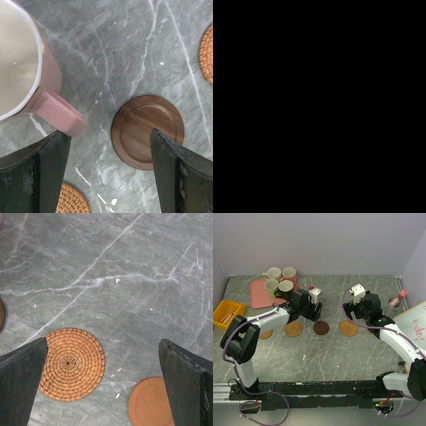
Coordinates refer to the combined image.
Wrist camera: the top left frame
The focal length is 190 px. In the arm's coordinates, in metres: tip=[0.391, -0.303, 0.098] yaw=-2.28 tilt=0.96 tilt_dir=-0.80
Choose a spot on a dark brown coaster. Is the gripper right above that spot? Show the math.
Dark brown coaster: pixel (145, 124)
Going straight down, the gripper lands at: (103, 126)
Gap right in the picture ≈ 0.049 m
Gap up in the picture ≈ 0.003 m
Picture right, in the arm's axes = (cos(yaw), sin(yaw)) = (cos(-2.28), sin(-2.28)) = (-0.651, -0.759)
Picture up, in the arm's axes = (-sin(yaw), cos(yaw)) = (0.759, -0.651)
Move = gap right × picture right + gap up × picture up = 0.049 × (-0.651, -0.759) + 0.003 × (0.759, -0.651) = (-0.030, -0.039) m
Target = tip + move = (0.391, -0.303) + (-0.030, -0.039) = (0.361, -0.342) m
Length of the move = √((-0.030)² + (-0.039)²) = 0.049 m
Lined up (within 0.02 m)? 0.049 ≥ 0.02, so no
